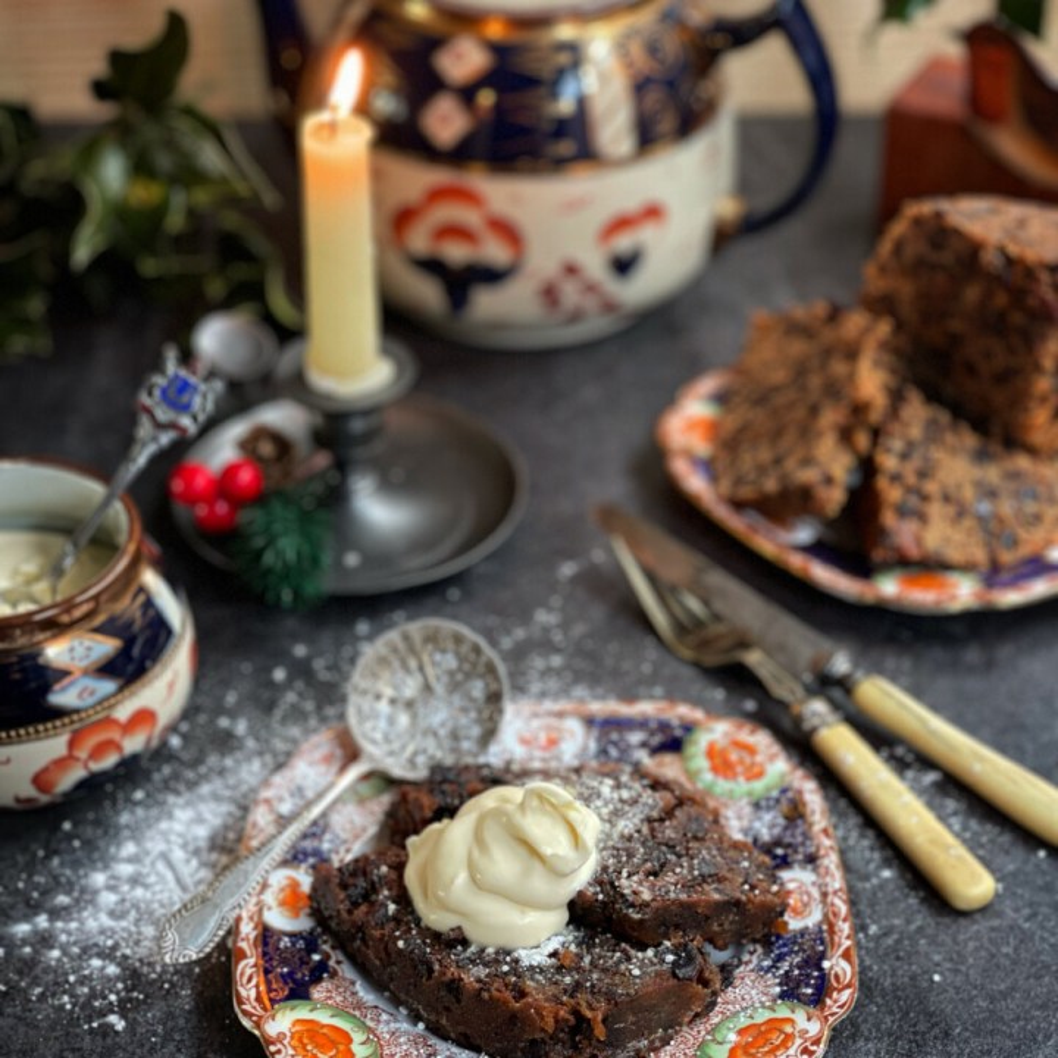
From the viewpoint of this photo, the lit candle is 82.5 centimetres away.
The straight-line distance between the small green pine sprig located at 285,545 and the candlestick drip tray located at 384,484 is 7.3 centimetres.
Seen from the camera, the candlestick drip tray lies at a depth of 89.6 centimetres.
The small green pine sprig appears at a camera distance of 83.5 centimetres.
